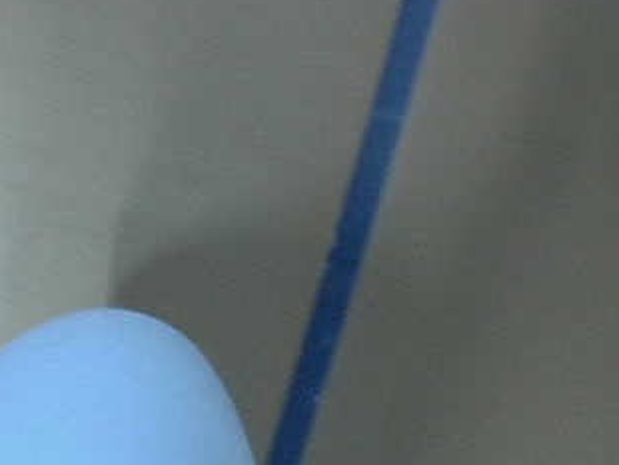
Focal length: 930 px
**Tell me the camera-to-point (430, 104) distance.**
27.3 cm

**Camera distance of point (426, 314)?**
27.9 cm

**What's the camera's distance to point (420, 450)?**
28.4 cm

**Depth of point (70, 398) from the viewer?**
14.1 cm

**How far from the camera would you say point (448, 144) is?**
27.5 cm

